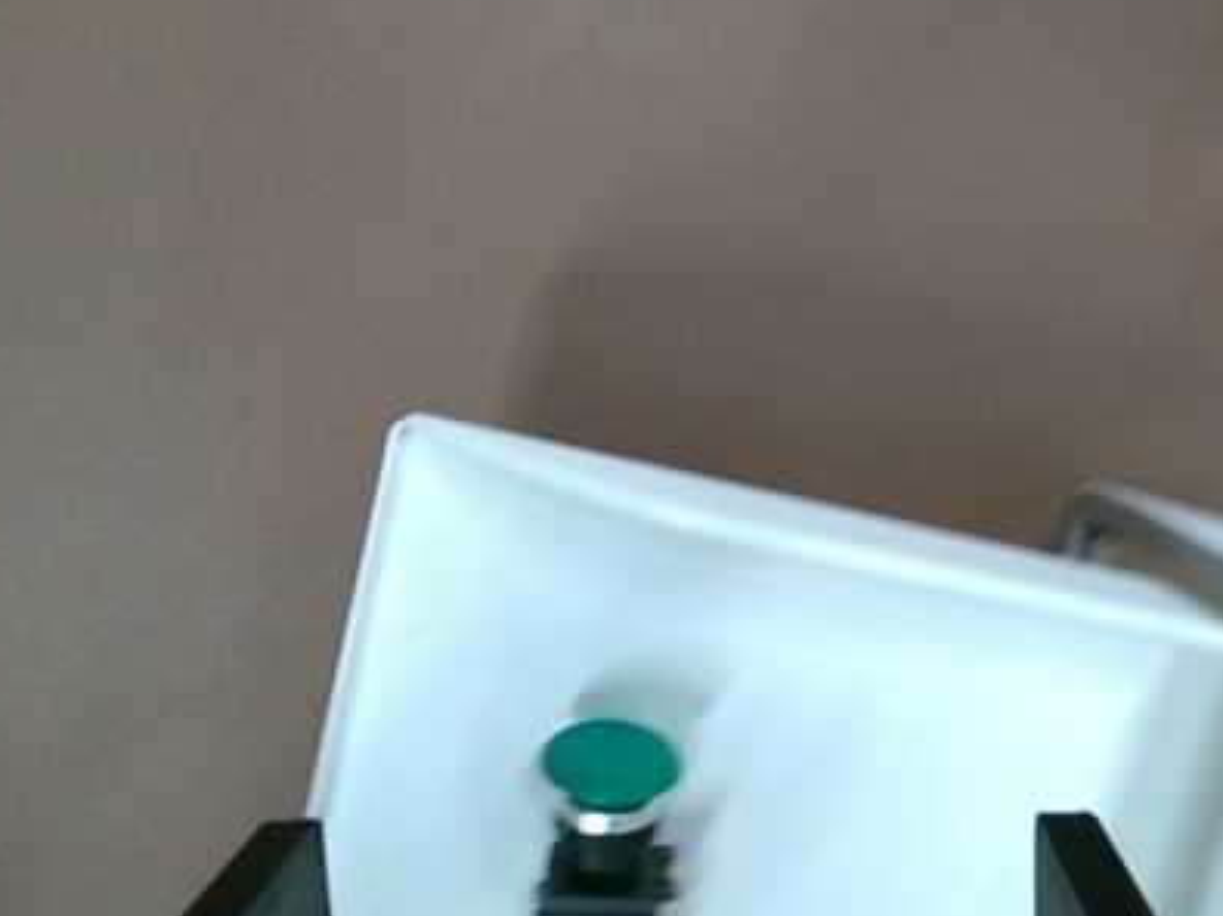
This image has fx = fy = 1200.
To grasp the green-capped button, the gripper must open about 3.7 cm.
